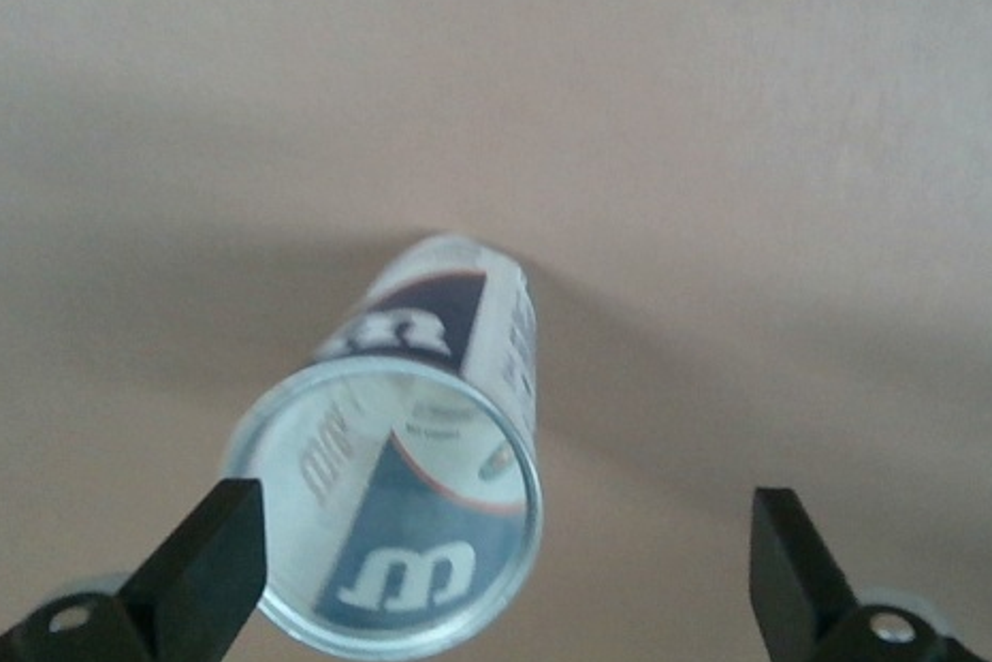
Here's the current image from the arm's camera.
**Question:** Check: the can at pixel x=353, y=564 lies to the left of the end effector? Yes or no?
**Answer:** yes

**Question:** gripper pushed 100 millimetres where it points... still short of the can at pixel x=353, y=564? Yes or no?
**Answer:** no

